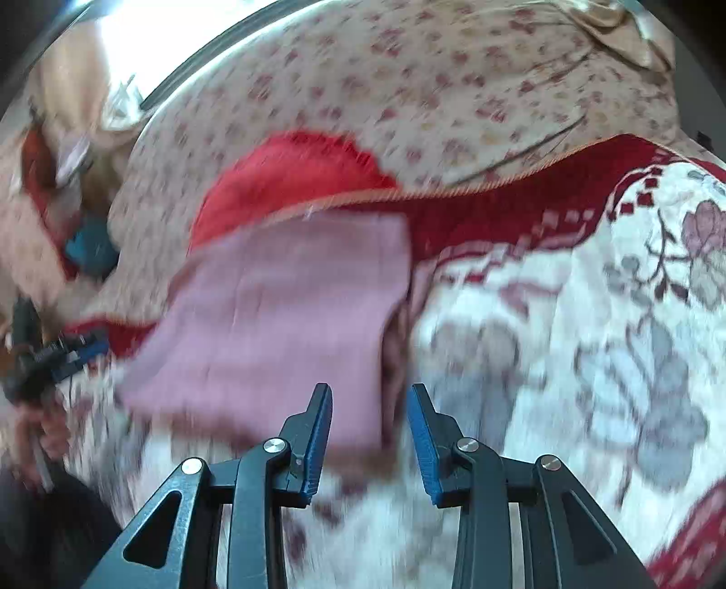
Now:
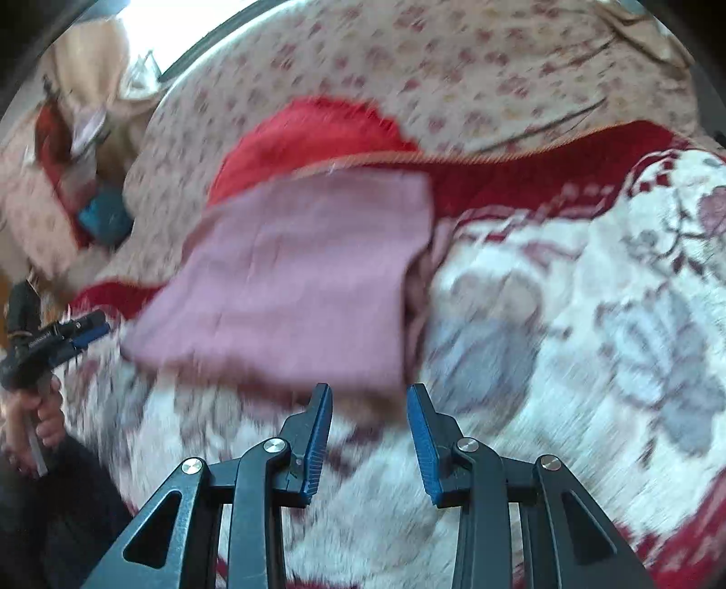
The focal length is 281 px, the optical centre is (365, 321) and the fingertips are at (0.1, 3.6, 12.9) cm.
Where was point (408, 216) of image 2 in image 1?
[386, 262]
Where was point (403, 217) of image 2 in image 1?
[381, 262]
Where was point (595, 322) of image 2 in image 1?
[573, 366]
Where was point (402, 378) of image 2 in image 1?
[381, 441]
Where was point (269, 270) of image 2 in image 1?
[252, 320]
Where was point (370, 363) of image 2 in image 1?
[353, 422]
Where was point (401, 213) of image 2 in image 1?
[380, 258]
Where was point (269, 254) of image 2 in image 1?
[252, 302]
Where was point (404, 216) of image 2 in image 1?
[382, 261]
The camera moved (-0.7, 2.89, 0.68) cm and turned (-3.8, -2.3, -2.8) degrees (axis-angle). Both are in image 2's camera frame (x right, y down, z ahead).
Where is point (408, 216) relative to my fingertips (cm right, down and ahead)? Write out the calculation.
Match in image 1: (386, 262)
Lens distortion: too large to triangulate
Depth ≈ 28.4 cm
Right of the camera ≈ 4.6 cm
Down from the camera ≈ -11.2 cm
Offset = (right, down, depth) - fingertips = (4.6, -11.2, 28.4) - (0.1, 3.6, 12.9) = (4.5, -14.8, 15.5) cm
Is that point where the fingertips would close? no
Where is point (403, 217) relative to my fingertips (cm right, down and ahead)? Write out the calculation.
Match in image 1: (381, 262)
Lens distortion: too large to triangulate
Depth ≈ 28.5 cm
Right of the camera ≈ 4.1 cm
Down from the camera ≈ -11.2 cm
Offset = (right, down, depth) - fingertips = (4.1, -11.2, 28.5) - (0.1, 3.6, 12.9) = (4.0, -14.8, 15.6) cm
Is that point where the fingertips would close? no
